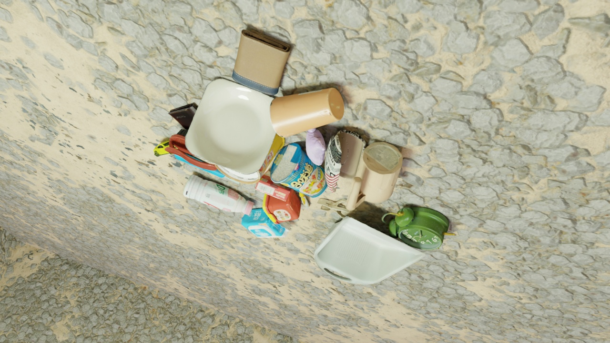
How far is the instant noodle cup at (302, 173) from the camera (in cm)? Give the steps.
Edge pixels: (272, 164), (327, 186)
Real span ≈ 13.2 cm
Span in pixels = √((327 − 272)² + (186 − 164)²) = 59 px
Focal length ≈ 440 px
Depth = focal length × real span ÷ span in pixels = 440 × 13.2 ÷ 59 = 98.4 cm
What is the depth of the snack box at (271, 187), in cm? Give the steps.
Edge pixels: (258, 181), (288, 195)
Real span ≈ 7.9 cm
Span in pixels = √((288 − 258)² + (195 − 181)²) = 33 px
Depth = focal length × real span ÷ span in pixels = 440 × 7.9 ÷ 33 = 105.3 cm
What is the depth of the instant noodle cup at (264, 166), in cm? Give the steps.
Edge pixels: (220, 171), (284, 138)
Real span ≈ 15.6 cm
Span in pixels = √((284 − 220)² + (171 − 138)²) = 72 px
Depth = focal length × real span ÷ span in pixels = 440 × 15.6 ÷ 72 = 95.3 cm
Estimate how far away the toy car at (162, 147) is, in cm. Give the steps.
Edge pixels: (153, 150), (168, 146)
Real span ≈ 4.0 cm
Span in pixels = √((168 − 153)² + (150 − 146)²) = 16 px
Depth = focal length × real span ÷ span in pixels = 440 × 4.0 ÷ 16 = 110.0 cm
